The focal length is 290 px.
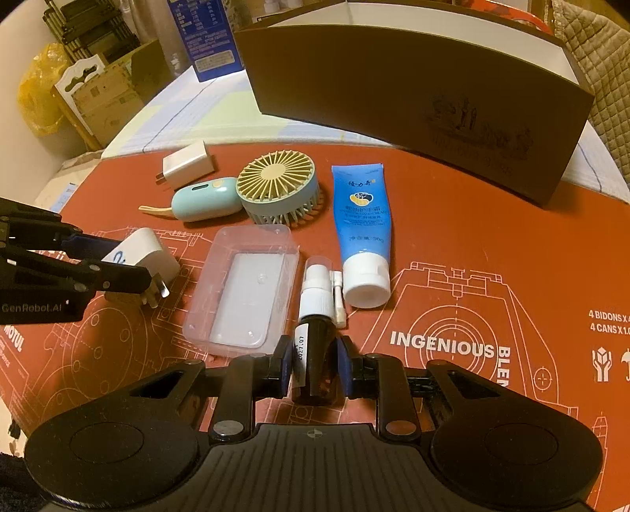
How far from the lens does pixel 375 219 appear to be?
7.97 inches

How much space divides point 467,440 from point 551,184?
23.2 centimetres

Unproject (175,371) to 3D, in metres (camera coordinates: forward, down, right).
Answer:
(0.080, 0.030, -0.043)

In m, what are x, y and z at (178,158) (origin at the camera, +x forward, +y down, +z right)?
(0.274, -0.123, -0.144)

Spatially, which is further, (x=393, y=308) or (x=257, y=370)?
(x=393, y=308)

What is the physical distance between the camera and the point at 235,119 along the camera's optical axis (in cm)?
33.7

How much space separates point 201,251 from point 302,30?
0.22m

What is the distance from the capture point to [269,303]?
19.1 cm

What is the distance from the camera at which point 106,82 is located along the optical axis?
766 millimetres

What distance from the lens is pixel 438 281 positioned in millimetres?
184

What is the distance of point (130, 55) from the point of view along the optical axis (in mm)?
716

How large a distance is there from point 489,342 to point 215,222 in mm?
231

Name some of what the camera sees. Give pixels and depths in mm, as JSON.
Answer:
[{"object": "spray bottle", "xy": [315, 347], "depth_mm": 132}, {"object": "red mat", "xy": [453, 221], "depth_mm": 207}]

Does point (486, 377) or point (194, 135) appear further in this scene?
point (194, 135)

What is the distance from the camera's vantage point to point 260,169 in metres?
0.22

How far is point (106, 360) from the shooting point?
0.19 metres

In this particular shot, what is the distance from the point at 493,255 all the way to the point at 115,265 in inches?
10.00

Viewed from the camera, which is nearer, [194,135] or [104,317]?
[104,317]
